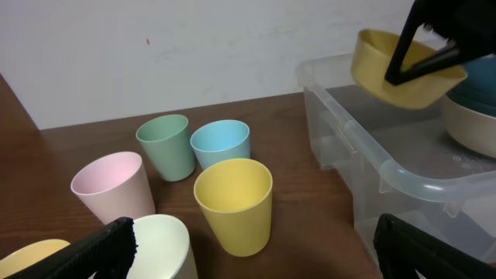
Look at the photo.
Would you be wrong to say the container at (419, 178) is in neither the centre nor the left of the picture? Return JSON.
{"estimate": "no"}
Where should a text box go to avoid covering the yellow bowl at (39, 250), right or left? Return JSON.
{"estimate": "right"}
